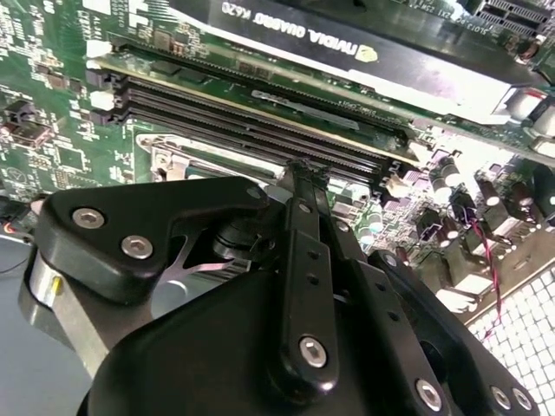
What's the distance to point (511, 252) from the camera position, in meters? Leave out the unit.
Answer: 0.187
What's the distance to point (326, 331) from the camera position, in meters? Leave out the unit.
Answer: 0.068
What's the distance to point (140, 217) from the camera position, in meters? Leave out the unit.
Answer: 0.079
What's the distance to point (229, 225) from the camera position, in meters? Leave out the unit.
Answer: 0.106
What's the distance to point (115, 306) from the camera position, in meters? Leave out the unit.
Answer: 0.070
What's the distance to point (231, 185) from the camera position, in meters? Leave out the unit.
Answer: 0.110
